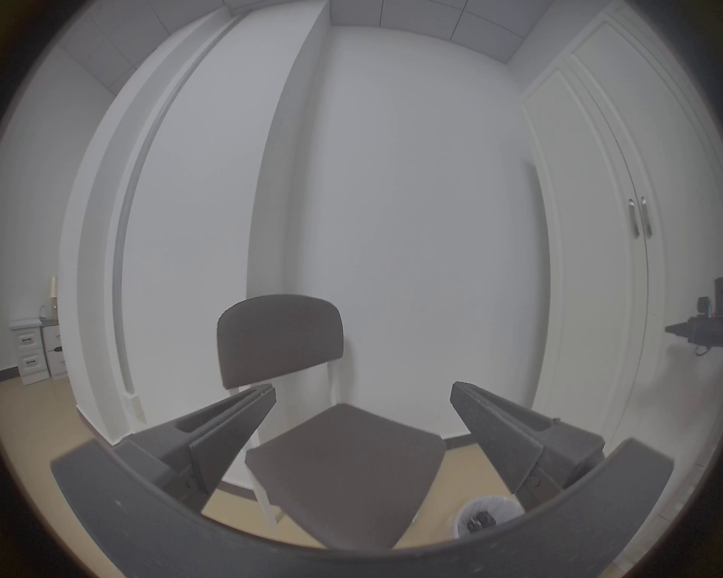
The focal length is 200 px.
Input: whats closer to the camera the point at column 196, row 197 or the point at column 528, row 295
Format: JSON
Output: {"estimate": "point at column 196, row 197"}
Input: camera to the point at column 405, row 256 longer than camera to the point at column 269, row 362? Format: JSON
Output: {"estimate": true}
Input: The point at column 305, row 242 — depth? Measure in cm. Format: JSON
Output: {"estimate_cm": 71.5}
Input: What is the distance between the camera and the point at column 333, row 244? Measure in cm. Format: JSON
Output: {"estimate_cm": 72.2}
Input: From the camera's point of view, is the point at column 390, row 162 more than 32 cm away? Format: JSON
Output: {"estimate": true}
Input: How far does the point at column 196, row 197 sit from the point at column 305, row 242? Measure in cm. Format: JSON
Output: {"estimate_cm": 40.4}
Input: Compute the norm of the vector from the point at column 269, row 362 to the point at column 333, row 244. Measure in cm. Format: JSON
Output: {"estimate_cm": 47.6}
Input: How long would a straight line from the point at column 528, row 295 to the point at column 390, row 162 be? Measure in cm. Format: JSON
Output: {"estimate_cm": 90.9}
